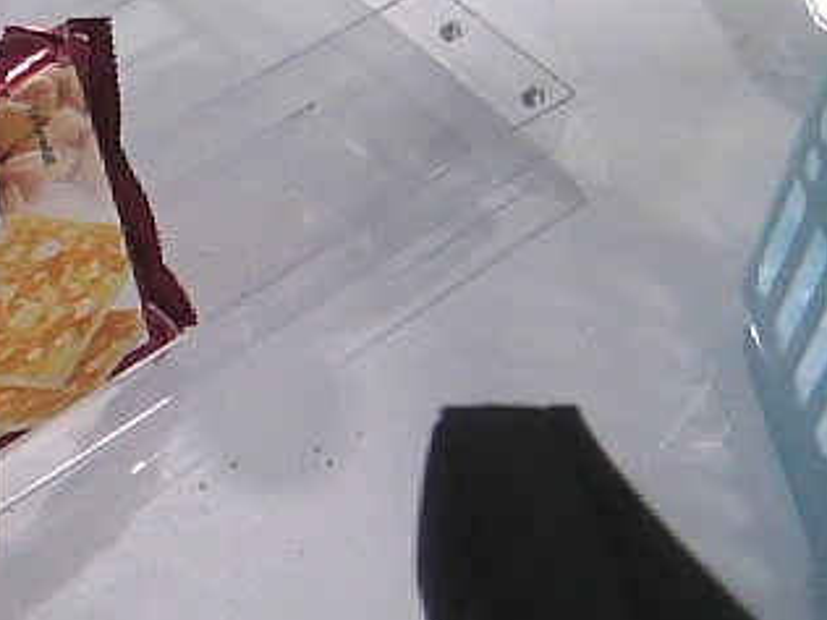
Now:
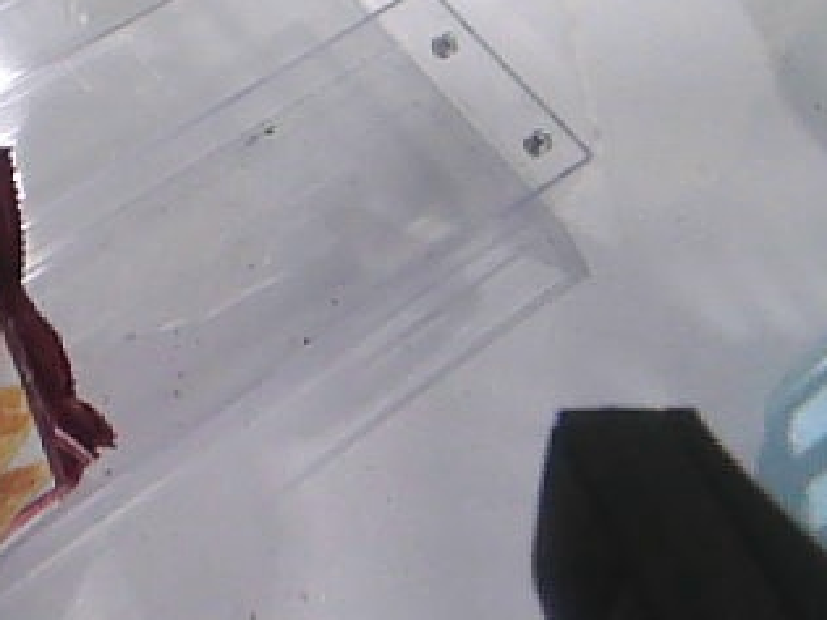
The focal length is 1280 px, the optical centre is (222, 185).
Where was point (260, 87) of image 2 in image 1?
[303, 77]
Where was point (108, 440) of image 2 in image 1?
[191, 318]
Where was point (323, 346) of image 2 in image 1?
[365, 260]
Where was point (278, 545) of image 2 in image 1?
[335, 403]
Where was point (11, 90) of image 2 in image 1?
hidden
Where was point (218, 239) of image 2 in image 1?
[274, 186]
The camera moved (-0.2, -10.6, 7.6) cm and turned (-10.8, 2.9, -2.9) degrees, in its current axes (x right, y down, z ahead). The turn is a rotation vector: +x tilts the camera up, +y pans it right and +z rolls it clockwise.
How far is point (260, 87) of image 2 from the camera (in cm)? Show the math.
Same point in image 1: (303, 77)
Lens distortion: small
Without the rotation = (303, 77) rotated by (10.8, -2.9, 2.9) degrees = (251, -170)
Disparity in y = -170 - 87 = -257 px
Pixels from centre = -170 - 185 = -355 px
Depth = (focal length * move down - pixels from centre * move ahead) / disparity = (1280 * (-10.6) - (-355) * 7.6) / (-257) = (-13568 - (-2698)) / (-257) = -10870 / (-257) = 42.3 cm
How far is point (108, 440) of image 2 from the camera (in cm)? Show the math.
Same point in image 1: (191, 318)
Lens distortion: small
Without the rotation = (191, 318) rotated by (10.8, -2.9, 2.9) degrees = (125, 73)
Disparity in y = 73 - 440 = -367 px
Pixels from centre = 73 - 185 = -112 px
Depth = (focal length * move down - pixels from centre * move ahead) / disparity = (1280 * (-10.6) - (-112) * 7.6) / (-367) = (-13568 - (-851.2)) / (-367) = -12716.8 / (-367) = 34.7 cm
